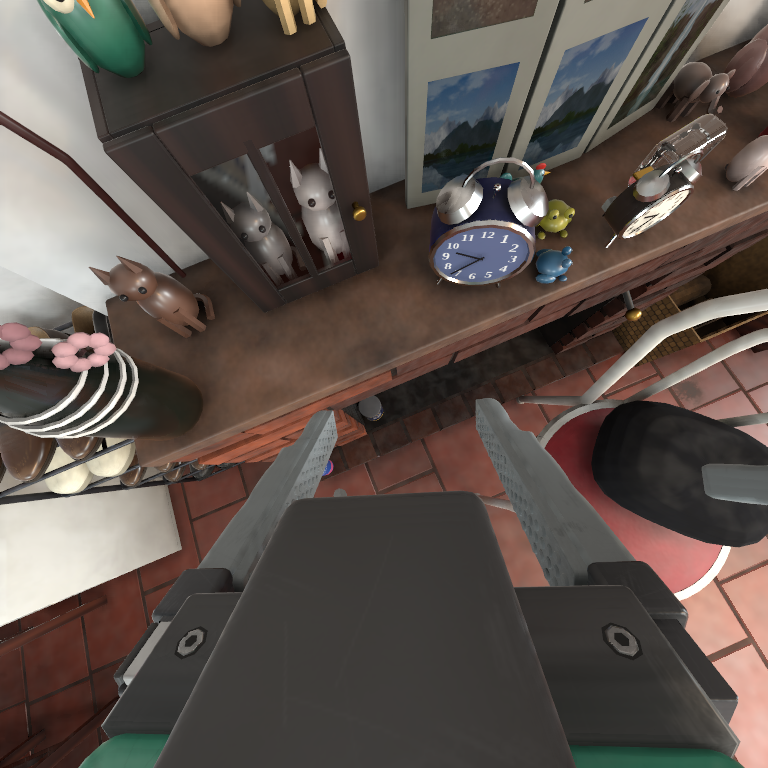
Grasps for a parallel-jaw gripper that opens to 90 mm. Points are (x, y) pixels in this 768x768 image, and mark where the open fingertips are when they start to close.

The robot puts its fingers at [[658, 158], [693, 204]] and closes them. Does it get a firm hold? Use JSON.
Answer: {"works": true}

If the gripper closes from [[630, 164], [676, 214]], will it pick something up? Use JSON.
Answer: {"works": true}

